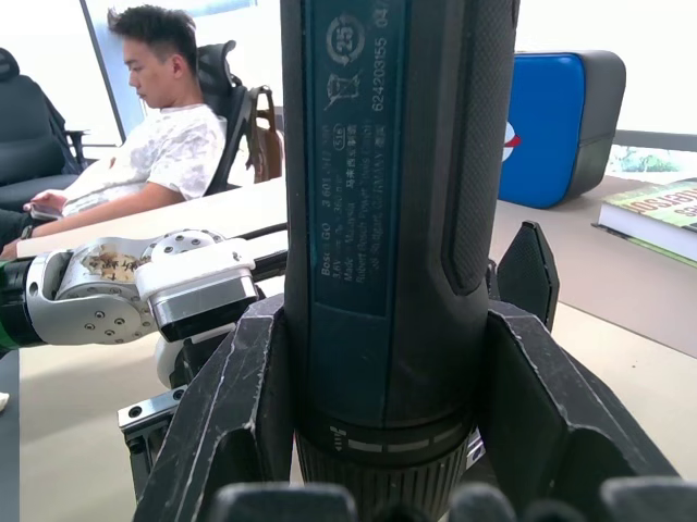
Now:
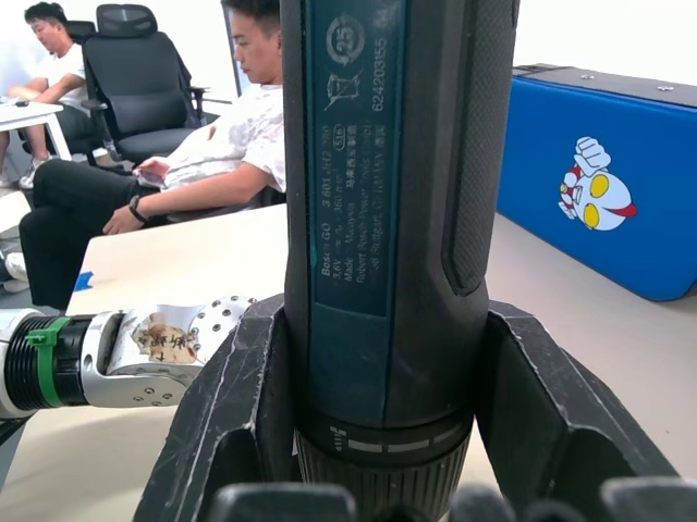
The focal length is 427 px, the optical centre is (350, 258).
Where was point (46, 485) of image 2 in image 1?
[60, 400]
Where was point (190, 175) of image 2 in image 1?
[90, 203]
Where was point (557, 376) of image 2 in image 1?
on the gripper
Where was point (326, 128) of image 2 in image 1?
on the gripper
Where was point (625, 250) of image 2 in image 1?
[513, 174]
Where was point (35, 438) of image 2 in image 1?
[30, 374]
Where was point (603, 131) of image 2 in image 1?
hidden
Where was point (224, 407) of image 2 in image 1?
on the gripper
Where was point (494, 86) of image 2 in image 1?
on the gripper
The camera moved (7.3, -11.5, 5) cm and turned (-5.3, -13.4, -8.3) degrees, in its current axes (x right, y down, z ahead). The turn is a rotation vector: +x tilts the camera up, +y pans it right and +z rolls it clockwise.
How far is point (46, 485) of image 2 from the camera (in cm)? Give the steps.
In image 1: (60, 400)
Lens distortion: too large to triangulate
Depth by eye ≈ 29.5 cm
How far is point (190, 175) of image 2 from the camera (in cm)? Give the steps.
In image 1: (90, 203)
Lens distortion: small
Without the rotation = (90, 203) rotated by (5.3, 13.4, 8.3) degrees = (220, 143)
Shift in y = 143 - 175 = -32 px
Pixels from centre = 143 - 258 = -115 px
Depth = (focal length × move down - pixels from centre × move ahead) / shift = (427 × (-11.5) - (-115) × 5) / (-32) = (-4910.5 - (-575)) / (-32) = -4335.5 / (-32) = 135.5 cm
